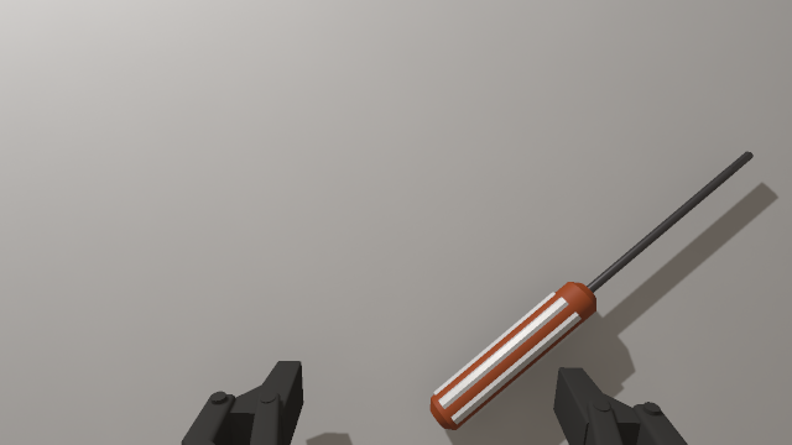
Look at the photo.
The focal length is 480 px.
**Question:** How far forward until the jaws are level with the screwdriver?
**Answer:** 5 mm

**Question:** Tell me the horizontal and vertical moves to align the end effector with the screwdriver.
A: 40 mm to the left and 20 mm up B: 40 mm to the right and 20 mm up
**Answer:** B

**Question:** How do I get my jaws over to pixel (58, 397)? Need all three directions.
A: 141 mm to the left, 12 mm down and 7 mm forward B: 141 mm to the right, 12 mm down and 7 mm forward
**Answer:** A

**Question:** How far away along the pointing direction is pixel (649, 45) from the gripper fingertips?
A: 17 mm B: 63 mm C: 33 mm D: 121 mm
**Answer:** B

